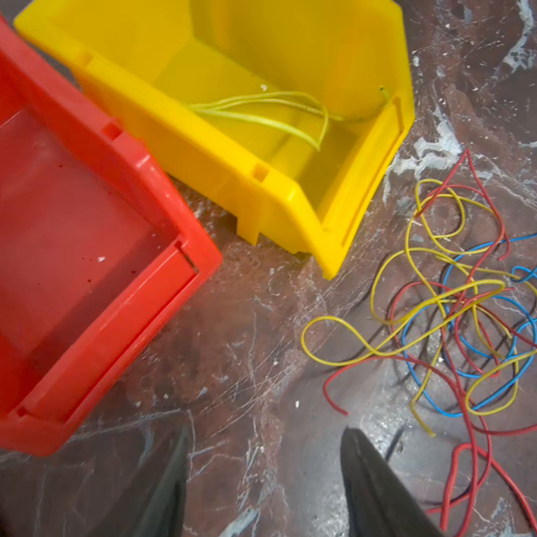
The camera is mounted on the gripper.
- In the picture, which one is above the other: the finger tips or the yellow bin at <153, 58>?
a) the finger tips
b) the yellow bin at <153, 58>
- b
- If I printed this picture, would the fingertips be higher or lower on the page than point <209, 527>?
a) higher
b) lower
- a
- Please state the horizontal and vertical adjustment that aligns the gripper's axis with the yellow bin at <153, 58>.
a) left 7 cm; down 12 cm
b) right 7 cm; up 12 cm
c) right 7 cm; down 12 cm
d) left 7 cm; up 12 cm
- d
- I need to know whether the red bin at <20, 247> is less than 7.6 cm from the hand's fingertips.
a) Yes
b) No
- b
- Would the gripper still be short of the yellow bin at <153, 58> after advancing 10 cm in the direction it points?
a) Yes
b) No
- a
